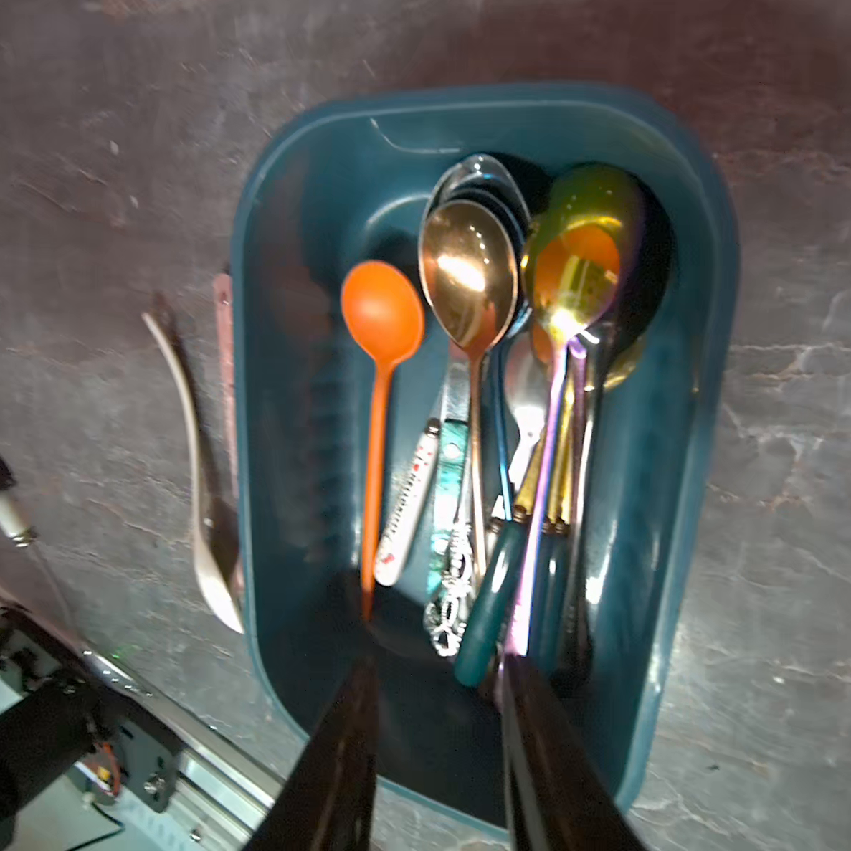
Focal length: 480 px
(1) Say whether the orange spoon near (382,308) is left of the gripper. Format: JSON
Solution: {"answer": true}
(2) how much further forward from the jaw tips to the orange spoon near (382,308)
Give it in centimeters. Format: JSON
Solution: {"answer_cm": 14.4}
